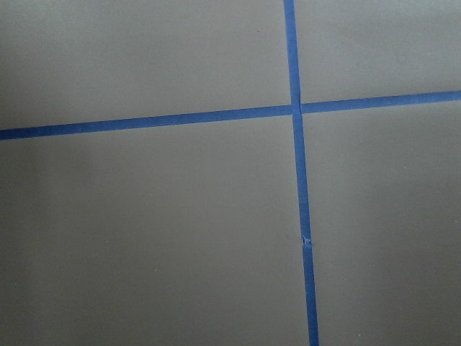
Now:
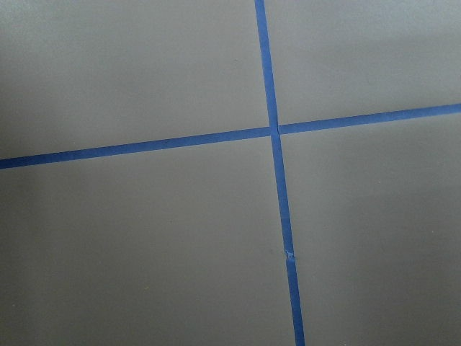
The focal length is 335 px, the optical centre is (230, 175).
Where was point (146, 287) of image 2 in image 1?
[155, 270]
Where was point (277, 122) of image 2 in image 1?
[300, 101]
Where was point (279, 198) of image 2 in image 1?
[298, 181]
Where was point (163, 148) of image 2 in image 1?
[176, 124]
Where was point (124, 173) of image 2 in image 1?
[135, 149]
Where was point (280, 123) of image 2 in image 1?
[303, 101]
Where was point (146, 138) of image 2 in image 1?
[159, 112]
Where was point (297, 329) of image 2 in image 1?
[311, 318]
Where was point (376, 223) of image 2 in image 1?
[398, 210]
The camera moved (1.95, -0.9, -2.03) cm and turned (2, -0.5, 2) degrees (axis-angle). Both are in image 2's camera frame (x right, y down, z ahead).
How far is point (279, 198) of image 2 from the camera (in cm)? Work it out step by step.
Same point in image 1: (298, 181)
Lens distortion: small
Corrected for the turn = (298, 181) rotated by (-2, 0.5, -2) degrees = (301, 190)
Disparity in x = 301 - 279 = 22 px
Pixels from centre = 301 - 230 = 71 px
Depth = (focal length × move right - pixels from centre × move ahead) / disparity = (335 × 1.95 - 71 × (-2.03)) / 22 = (653.25 - (-144.13)) / 22 = 797.38 / 22 = 36.2 cm
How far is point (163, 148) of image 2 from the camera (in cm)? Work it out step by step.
Same point in image 1: (176, 124)
Lens distortion: small
Corrected for the turn = (176, 124) rotated by (-2, 0.5, -2) degrees = (178, 138)
Disparity in x = 178 - 163 = 15 px
Pixels from centre = 178 - 230 = -52 px
Depth = (focal length × move right - pixels from centre × move ahead) / disparity = (335 × 1.95 - (-52) × (-2.03)) / 15 = (653.25 - 105.56) / 15 = 547.69 / 15 = 36.5 cm
